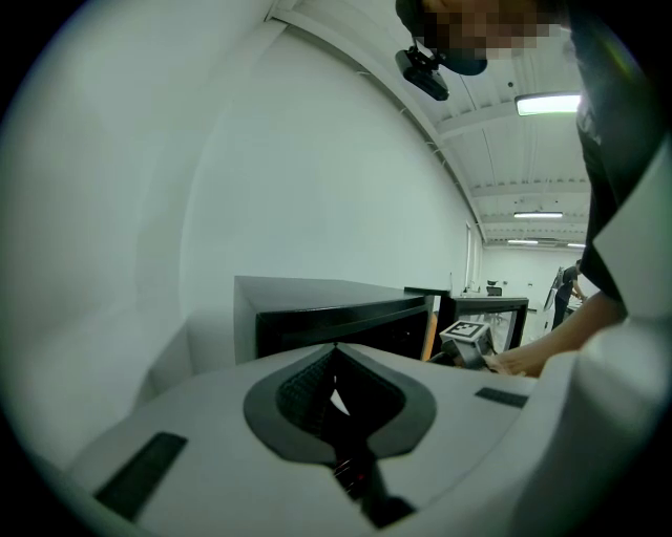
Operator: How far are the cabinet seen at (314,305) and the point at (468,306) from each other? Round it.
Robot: 35 cm
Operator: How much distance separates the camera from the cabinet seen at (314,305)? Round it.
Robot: 16 cm
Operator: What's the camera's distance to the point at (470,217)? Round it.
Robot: 297 cm
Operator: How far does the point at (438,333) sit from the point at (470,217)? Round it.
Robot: 417 cm
